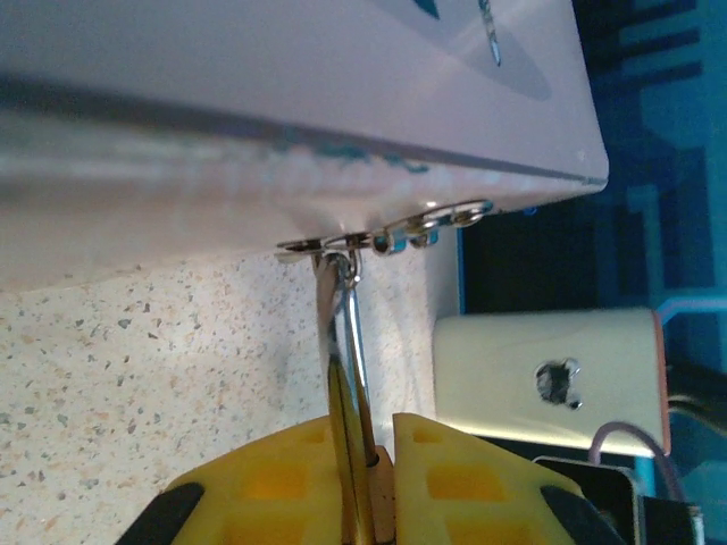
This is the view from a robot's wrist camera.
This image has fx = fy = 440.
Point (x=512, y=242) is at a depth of 62.5 cm.
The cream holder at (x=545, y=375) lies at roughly 40.9 cm from the camera.
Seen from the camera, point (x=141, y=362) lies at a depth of 14.9 cm.
